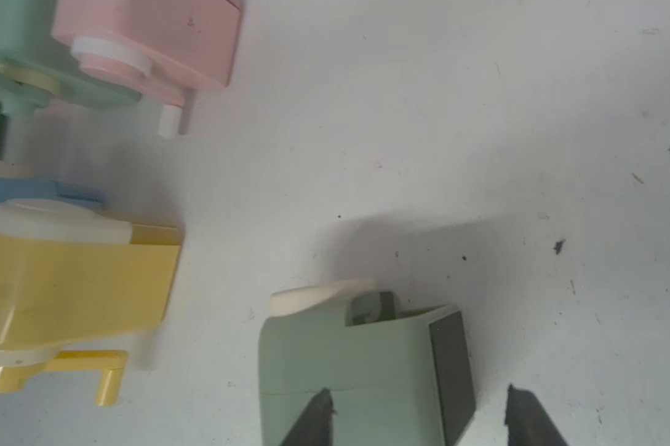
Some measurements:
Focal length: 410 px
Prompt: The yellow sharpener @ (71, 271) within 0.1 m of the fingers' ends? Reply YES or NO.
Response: NO.

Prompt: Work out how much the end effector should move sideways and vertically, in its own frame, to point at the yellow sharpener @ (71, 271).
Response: 0.168 m to the left and 0.052 m down.

